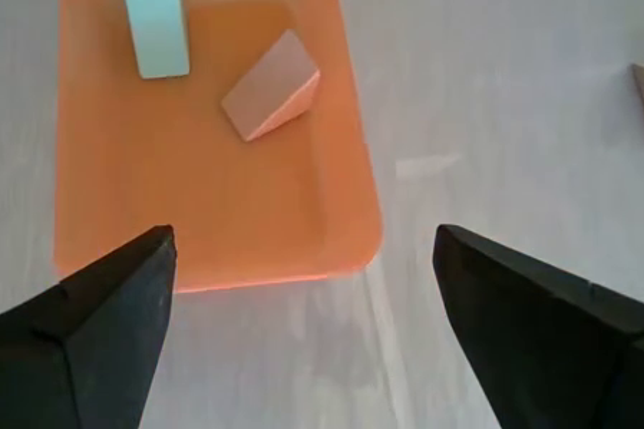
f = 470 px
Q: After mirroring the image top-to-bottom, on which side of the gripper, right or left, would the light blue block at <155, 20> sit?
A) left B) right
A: A
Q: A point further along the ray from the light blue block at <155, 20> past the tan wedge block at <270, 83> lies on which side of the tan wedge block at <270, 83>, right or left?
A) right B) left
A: A
